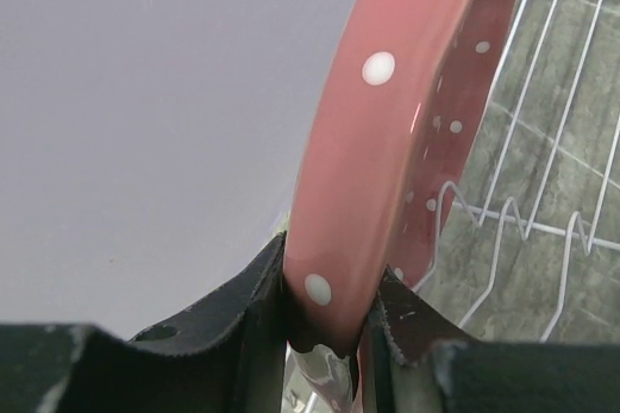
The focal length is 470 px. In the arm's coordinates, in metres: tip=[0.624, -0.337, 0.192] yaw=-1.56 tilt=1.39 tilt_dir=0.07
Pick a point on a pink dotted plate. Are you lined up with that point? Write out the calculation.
Pink dotted plate: pixel (404, 97)
Going straight down, the gripper lands at: (423, 344)
Gap right in the image: about 0.039 m, after correcting for the viewing angle (in raw pixels, the point is left of the landing spot)
Gap up in the image: about 0.004 m
Image right, in the arm's axes = (cos(yaw), sin(yaw)) = (cos(-1.56), sin(-1.56)) = (0.011, -1.000)
Image up, in the arm's axes = (-sin(yaw), cos(yaw)) = (1.000, 0.011)
Move = gap right * image right + gap up * image up = 0.039 * (0.011, -1.000) + 0.004 * (1.000, 0.011) = (0.004, -0.039) m
Target = tip + move = (0.624, -0.337) + (0.004, -0.039) = (0.628, -0.376) m
Length of the move = sqrt(0.004^2 + (-0.039)^2) = 0.039 m
Lined up (within 0.02 m)? 0.039 >= 0.02, so no
